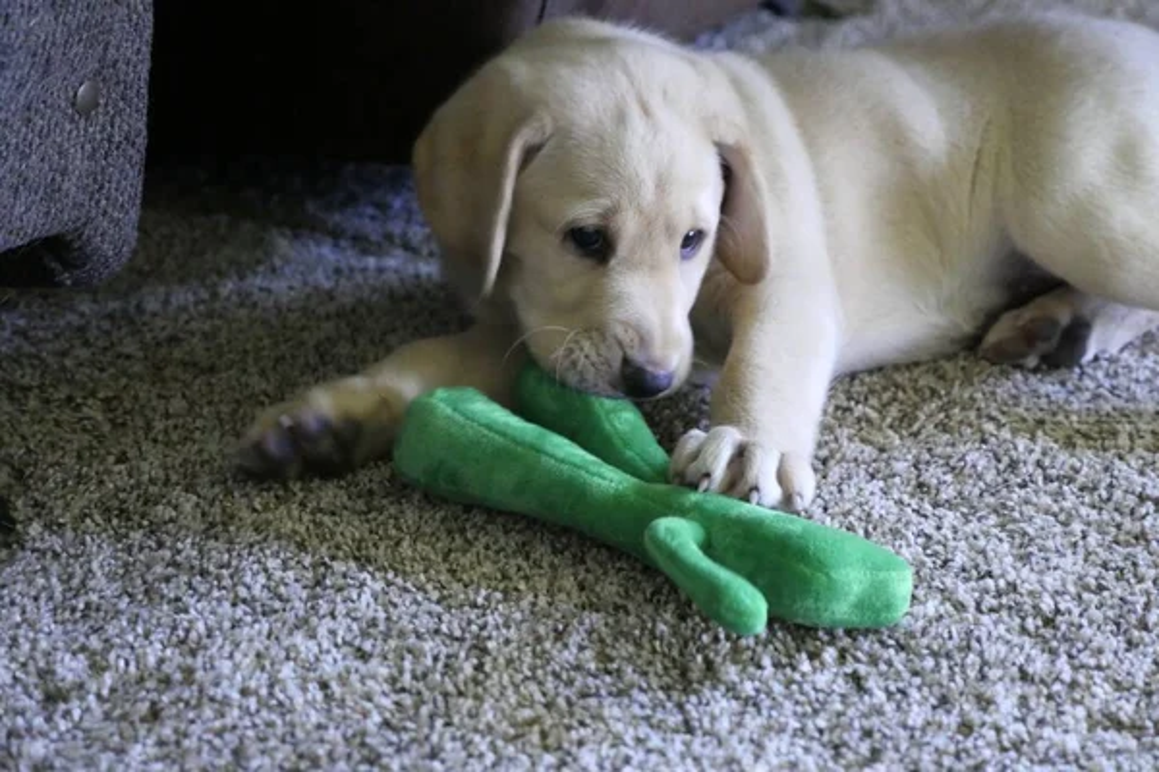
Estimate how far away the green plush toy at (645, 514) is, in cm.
126.6
